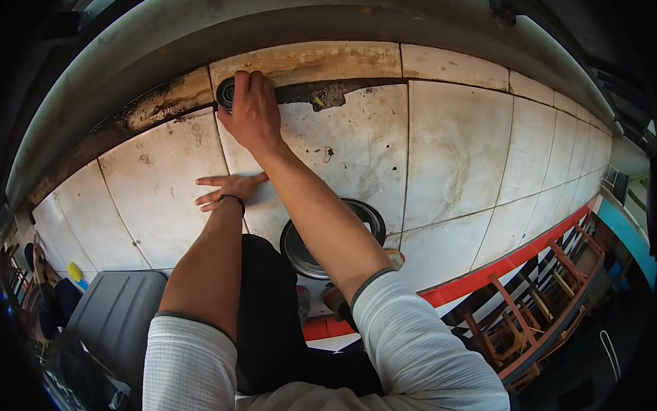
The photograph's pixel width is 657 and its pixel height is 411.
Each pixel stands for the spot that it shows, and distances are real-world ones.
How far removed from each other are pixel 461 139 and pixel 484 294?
6.719ft

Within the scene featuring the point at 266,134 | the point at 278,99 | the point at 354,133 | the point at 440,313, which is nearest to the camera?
the point at 266,134

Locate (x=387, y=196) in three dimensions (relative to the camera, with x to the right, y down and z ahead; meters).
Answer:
(0.146, -0.023, 0.529)

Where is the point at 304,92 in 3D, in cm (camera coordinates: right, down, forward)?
(-4.8, -22.2, 39.0)

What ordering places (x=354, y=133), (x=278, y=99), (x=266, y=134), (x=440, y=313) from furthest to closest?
1. (x=440, y=313)
2. (x=354, y=133)
3. (x=278, y=99)
4. (x=266, y=134)

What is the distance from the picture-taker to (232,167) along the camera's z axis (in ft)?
1.413

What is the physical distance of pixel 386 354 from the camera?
0.648ft

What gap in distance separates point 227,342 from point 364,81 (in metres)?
0.483

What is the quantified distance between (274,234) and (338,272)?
29.5 centimetres

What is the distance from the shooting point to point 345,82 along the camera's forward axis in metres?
0.394

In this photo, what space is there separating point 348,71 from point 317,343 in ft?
2.532

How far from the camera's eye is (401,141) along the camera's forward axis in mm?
461

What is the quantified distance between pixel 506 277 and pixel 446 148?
4.915ft

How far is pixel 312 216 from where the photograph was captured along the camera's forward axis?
0.285 metres

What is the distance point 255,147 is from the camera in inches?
12.32

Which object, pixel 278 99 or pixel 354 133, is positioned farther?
pixel 354 133

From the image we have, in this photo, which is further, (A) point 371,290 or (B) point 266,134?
(B) point 266,134

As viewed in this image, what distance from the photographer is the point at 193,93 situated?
350 millimetres

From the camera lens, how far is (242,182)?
0.399 meters

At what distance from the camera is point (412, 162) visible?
493 millimetres

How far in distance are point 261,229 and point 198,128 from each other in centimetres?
28.1

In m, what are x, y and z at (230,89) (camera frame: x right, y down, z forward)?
(-0.162, -0.192, 0.300)

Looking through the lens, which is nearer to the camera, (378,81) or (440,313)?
(378,81)
